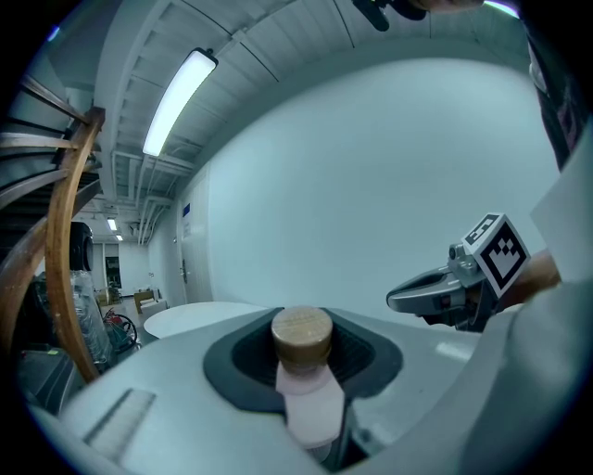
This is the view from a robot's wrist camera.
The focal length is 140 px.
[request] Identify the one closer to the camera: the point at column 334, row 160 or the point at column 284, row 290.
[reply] The point at column 334, row 160.
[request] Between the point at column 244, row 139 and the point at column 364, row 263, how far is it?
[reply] 47.5 inches.
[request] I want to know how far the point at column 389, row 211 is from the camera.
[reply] 19.6 inches.
